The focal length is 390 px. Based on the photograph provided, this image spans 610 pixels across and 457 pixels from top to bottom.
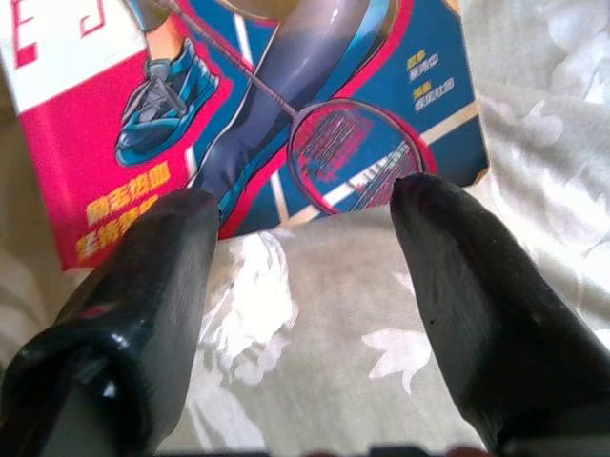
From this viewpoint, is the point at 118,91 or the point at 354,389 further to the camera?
the point at 354,389

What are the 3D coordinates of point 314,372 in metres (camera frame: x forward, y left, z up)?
(0.140, -0.004, -0.054)

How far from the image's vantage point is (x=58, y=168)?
11.1 centimetres

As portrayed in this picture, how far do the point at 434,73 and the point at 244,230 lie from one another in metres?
0.074

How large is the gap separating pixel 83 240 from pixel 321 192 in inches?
2.83

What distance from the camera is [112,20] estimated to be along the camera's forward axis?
10.7cm

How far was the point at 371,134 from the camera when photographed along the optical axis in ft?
0.380

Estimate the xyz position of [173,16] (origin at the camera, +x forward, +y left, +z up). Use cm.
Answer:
(11.1, 3.8, 6.1)

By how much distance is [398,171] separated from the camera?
0.117 metres

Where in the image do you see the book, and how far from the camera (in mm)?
[287, 85], 113 mm

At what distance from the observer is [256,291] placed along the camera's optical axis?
0.438ft

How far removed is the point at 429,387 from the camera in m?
0.144

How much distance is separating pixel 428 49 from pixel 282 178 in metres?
0.058

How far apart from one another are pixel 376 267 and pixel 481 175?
0.152ft

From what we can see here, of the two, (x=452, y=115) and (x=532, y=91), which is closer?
(x=452, y=115)

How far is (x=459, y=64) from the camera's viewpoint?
113 millimetres

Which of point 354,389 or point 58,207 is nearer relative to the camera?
point 58,207

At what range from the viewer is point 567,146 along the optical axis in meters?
0.136
